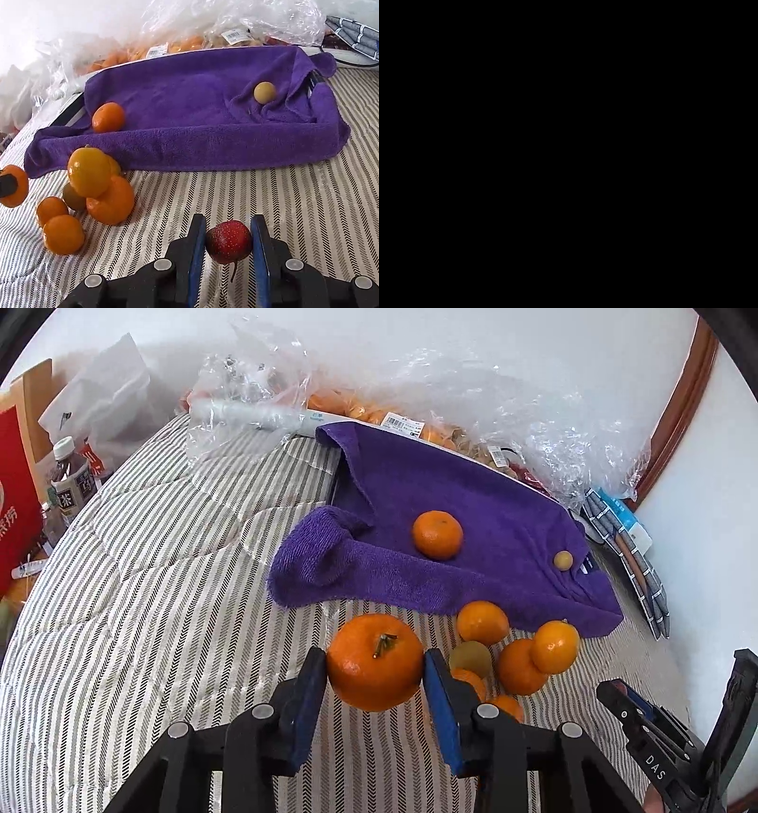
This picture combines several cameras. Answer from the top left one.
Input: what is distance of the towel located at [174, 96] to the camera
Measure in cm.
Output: roughly 30.0cm
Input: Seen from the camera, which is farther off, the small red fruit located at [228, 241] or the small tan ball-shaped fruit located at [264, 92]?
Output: the small tan ball-shaped fruit
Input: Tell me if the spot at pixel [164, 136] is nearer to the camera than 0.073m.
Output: no
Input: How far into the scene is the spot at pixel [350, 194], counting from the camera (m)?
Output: roughly 0.135m
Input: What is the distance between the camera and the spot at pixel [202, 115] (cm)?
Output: roughly 24.7cm
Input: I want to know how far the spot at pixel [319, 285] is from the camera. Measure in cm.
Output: roughly 5.6cm
